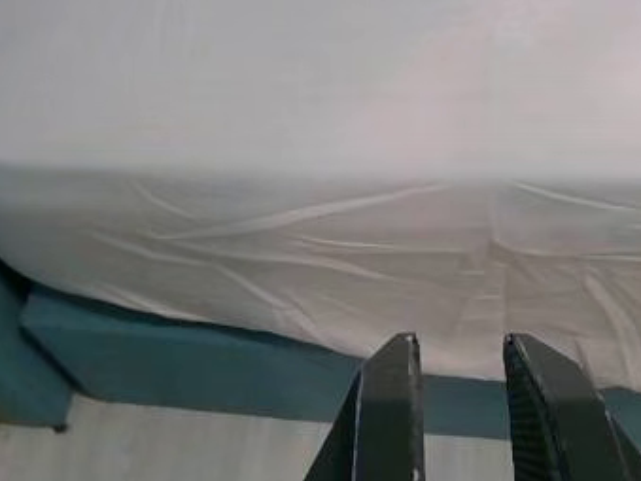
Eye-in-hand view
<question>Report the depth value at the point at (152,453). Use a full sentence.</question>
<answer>Looking through the camera, the point at (152,453) is about 84.0 centimetres away.</answer>
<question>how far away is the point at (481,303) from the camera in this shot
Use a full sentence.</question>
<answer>The scene depth at the point at (481,303) is 56.3 centimetres.</answer>
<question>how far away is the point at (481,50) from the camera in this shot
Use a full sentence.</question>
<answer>The point at (481,50) sits 53.3 centimetres from the camera.</answer>
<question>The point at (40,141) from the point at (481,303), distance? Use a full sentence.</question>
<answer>The distance from the point at (40,141) to the point at (481,303) is 33.6 centimetres.</answer>
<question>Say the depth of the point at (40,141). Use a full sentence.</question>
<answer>The distance between the lens and the point at (40,141) is 55.7 centimetres.</answer>
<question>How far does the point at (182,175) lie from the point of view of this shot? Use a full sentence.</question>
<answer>From the viewpoint of this photo, the point at (182,175) is 52.9 centimetres away.</answer>
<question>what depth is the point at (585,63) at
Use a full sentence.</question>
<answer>The camera sees the point at (585,63) at a depth of 51.0 centimetres.</answer>
